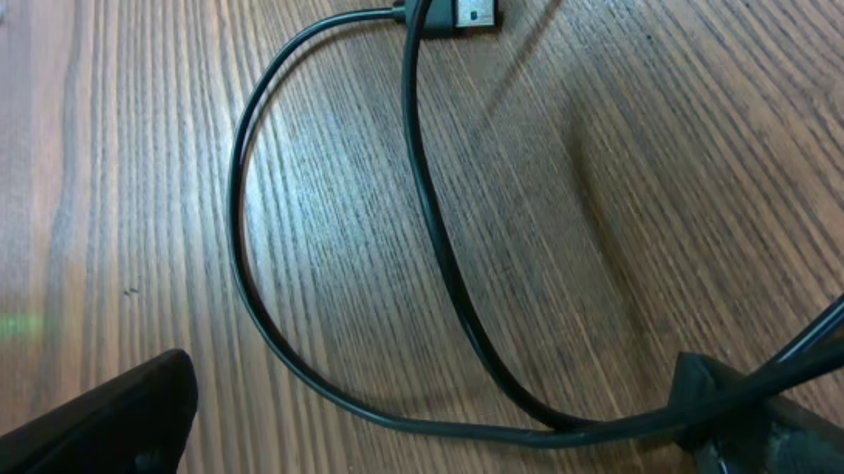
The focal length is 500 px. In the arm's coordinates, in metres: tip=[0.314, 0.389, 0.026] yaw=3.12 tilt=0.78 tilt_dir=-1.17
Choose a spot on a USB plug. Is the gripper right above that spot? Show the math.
USB plug: at (465, 3)
Going straight down, the gripper lands at: (490, 368)
Error right in the image ≈ -0.005 m
Error up in the image ≈ 0.105 m
Image right, in the arm's axes = (cos(yaw), sin(yaw)) = (cos(3.12), sin(3.12)) = (-1.000, 0.022)
Image up, in the arm's axes = (-sin(yaw), cos(yaw)) = (-0.022, -1.000)
Move = error right · image right + error up · image up = -0.005 · (-1.000, 0.022) + 0.105 · (-0.022, -1.000) = (0.003, -0.105) m
Goal = tip + move = (0.314, 0.389) + (0.003, -0.105) = (0.317, 0.284) m
Length of the move = √(0.003² + (-0.105)²) = 0.105 m
Lined up (within 0.02 m)? 0.105 ≥ 0.02, so no
